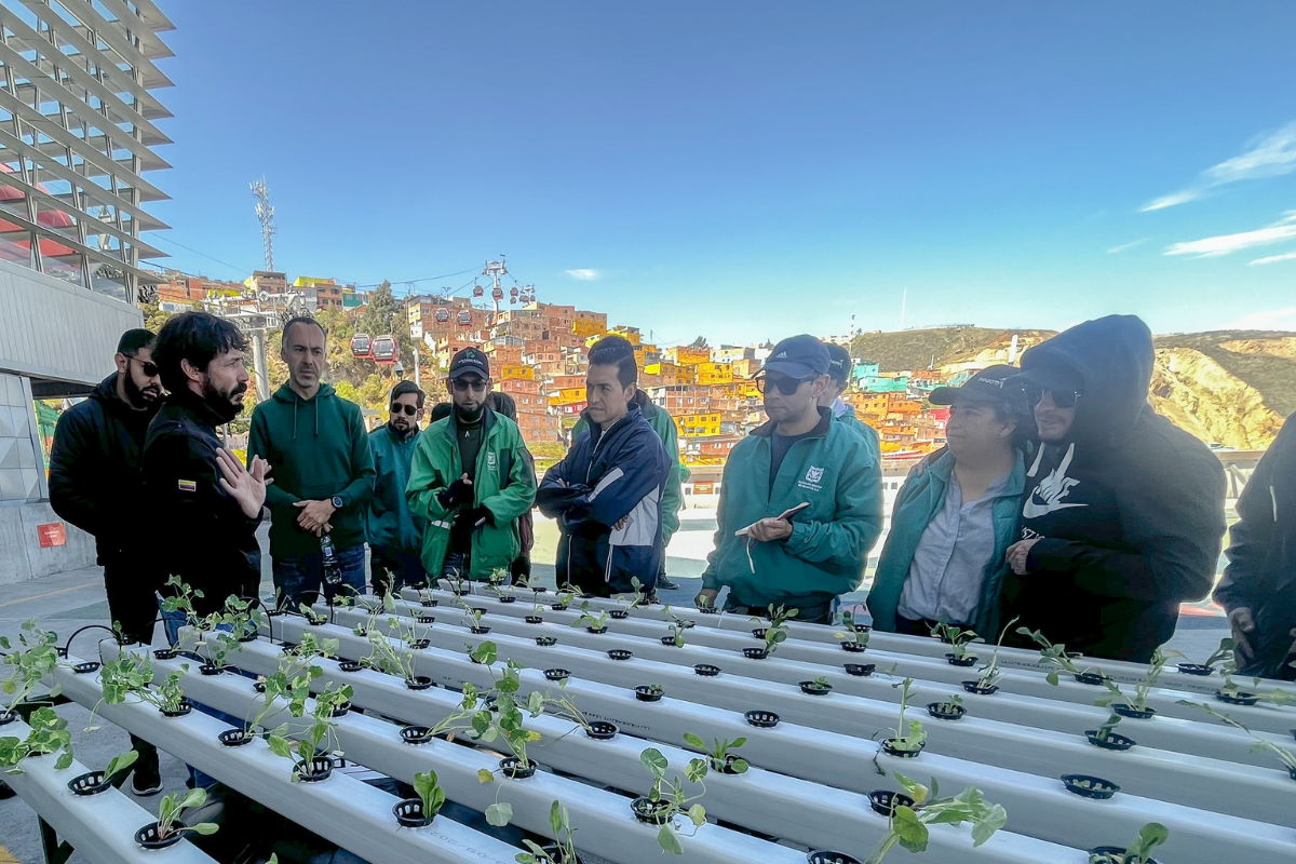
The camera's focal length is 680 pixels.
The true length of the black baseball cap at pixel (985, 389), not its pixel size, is 0.9 feet.
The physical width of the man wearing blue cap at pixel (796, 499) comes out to 1.7 feet.
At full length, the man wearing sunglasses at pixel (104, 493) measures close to 5.5 feet.
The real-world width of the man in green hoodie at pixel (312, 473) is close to 1.6 feet.
